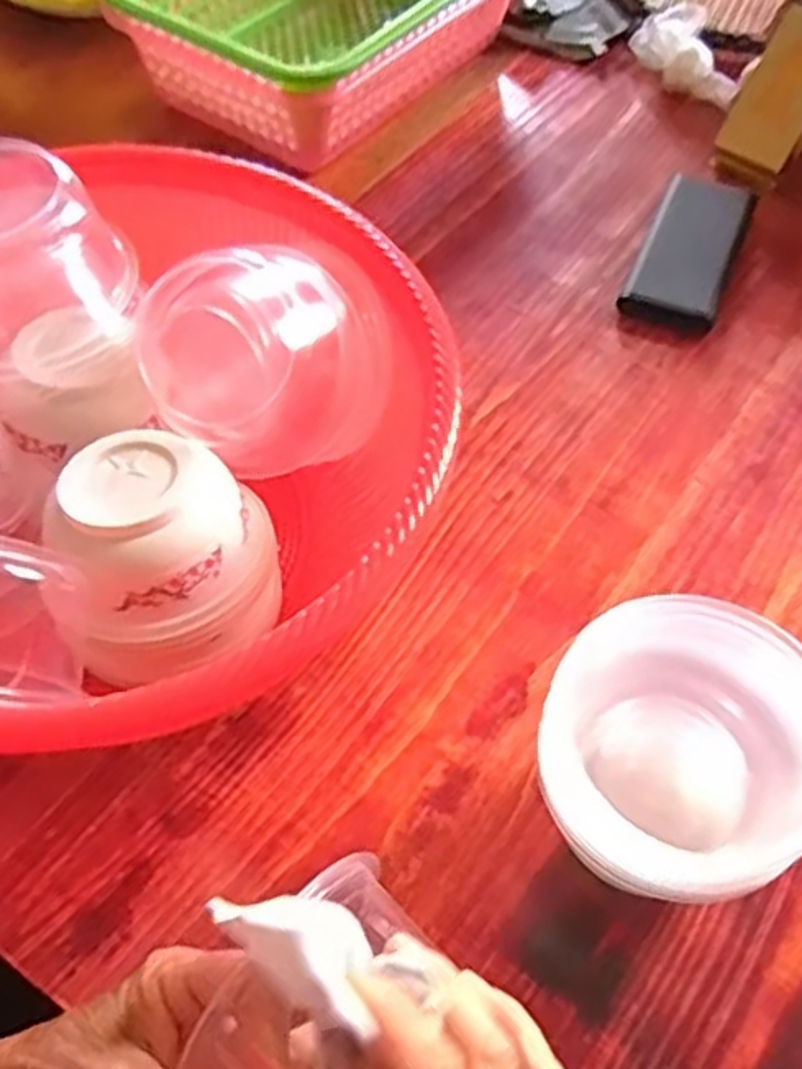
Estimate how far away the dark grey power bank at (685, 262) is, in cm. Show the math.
Opposite edges: (712, 181), (661, 326)
True span ≈ 10.5 cm
Span in pixels = √((712 - 661)² + (326 - 181)²) = 154 px
Focal length ≈ 970 px
Distance from the camera = focal length · true span / span in pixels = 970 · 10.5 / 154 = 66.1 cm
